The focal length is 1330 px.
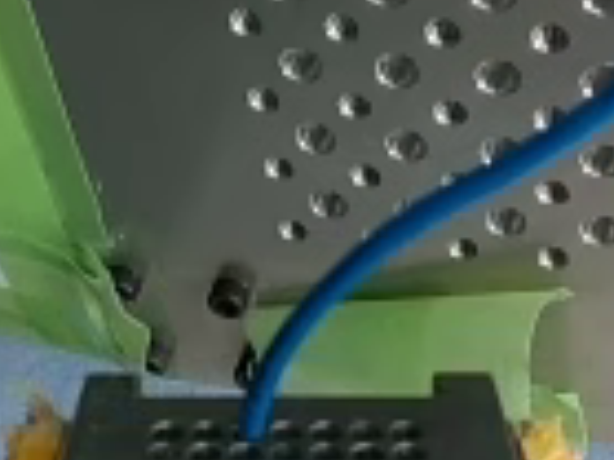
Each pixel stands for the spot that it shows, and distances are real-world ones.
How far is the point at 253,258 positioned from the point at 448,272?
0.161 ft

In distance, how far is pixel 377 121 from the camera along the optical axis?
28.1 centimetres

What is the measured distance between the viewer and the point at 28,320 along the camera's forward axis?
1.251ft

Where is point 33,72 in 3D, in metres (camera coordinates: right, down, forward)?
(-0.062, -0.035, 0.300)

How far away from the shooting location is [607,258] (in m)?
0.292

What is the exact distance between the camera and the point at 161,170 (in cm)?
31.2

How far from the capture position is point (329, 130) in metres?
0.288

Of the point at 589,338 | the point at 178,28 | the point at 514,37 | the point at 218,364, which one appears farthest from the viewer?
the point at 218,364

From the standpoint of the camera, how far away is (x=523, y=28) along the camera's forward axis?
25.3cm

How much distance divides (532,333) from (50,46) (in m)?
0.125

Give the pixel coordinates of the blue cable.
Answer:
[567, 139]

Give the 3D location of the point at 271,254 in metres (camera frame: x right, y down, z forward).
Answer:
(-0.009, 0.006, 0.323)

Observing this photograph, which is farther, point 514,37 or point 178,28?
point 178,28

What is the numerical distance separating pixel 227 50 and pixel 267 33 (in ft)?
0.038

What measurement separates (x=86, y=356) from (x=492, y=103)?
184mm

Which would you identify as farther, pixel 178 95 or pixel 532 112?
pixel 178 95

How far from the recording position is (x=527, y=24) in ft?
0.827

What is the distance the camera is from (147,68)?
289mm
